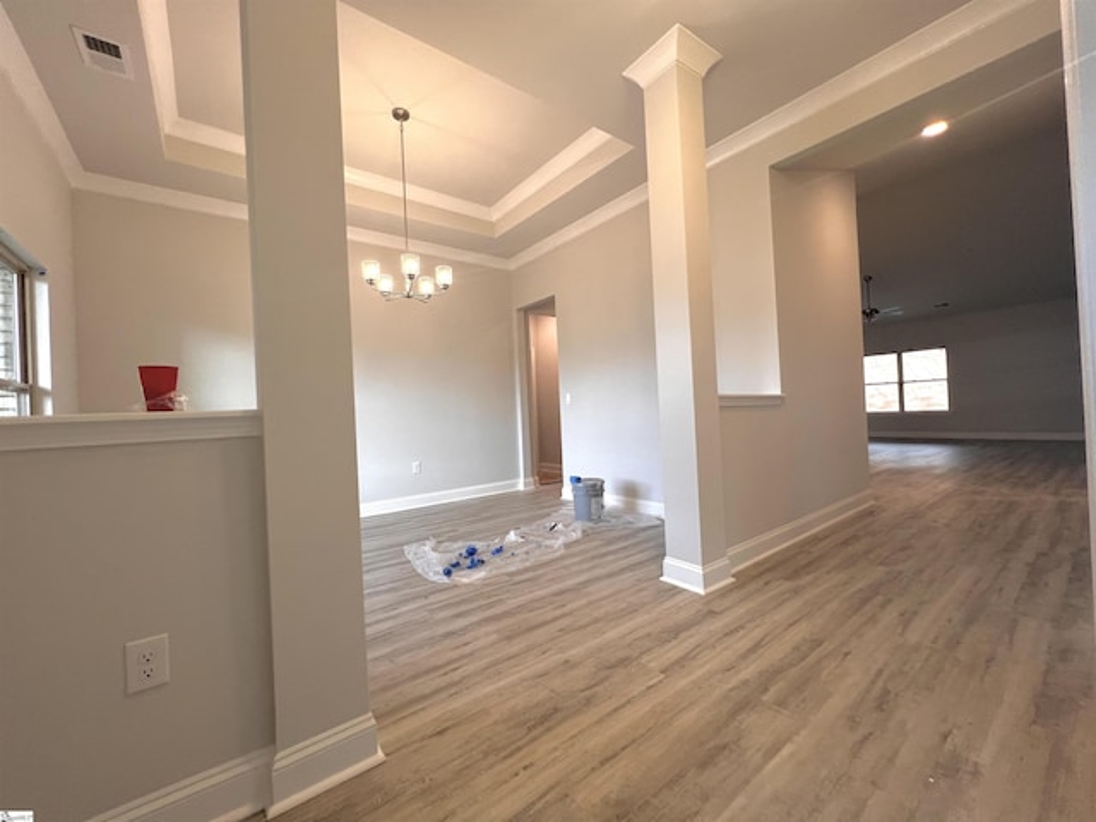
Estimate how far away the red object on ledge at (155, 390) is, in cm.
126.0
